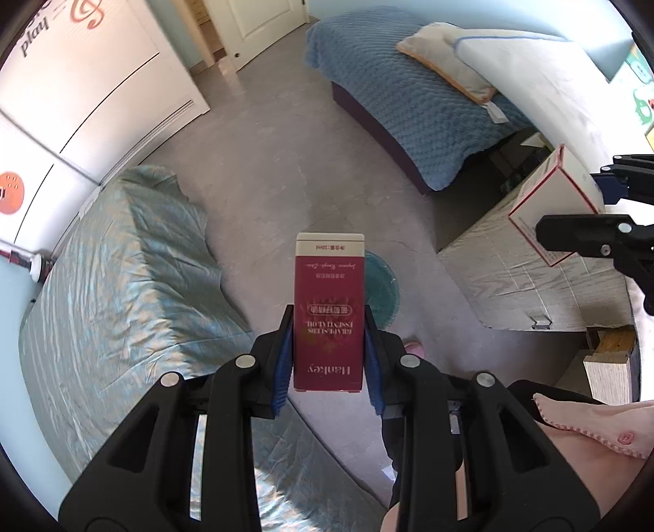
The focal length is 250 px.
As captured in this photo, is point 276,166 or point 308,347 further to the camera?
point 276,166

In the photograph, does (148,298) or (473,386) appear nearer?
(473,386)

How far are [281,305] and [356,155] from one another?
661 millimetres

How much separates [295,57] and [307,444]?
6.197ft

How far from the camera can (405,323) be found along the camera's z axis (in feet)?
2.735

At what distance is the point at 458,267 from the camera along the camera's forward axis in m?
0.753

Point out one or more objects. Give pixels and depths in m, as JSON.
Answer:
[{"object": "green bed", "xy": [122, 266], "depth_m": 0.464}, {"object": "red box", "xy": [329, 310], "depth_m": 0.095}, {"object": "blue bed", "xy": [392, 102], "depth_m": 0.648}]

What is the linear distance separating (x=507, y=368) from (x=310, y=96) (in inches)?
59.90

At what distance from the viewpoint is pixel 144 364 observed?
41.0 centimetres

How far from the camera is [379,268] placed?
65.1 cm

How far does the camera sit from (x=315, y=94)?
42.49 inches

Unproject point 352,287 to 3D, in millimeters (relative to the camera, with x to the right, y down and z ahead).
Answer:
(9, 12, 97)

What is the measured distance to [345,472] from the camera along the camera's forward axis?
26.83 inches

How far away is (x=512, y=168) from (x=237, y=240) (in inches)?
48.40

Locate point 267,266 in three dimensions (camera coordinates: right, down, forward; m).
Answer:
(-0.223, 0.037, 0.903)

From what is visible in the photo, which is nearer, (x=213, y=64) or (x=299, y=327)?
(x=299, y=327)

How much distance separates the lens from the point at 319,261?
99mm

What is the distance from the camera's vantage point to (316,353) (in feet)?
0.307
